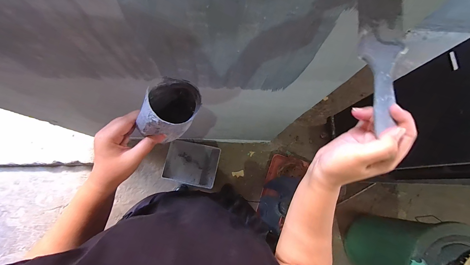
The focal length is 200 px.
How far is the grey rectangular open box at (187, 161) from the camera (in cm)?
141.4
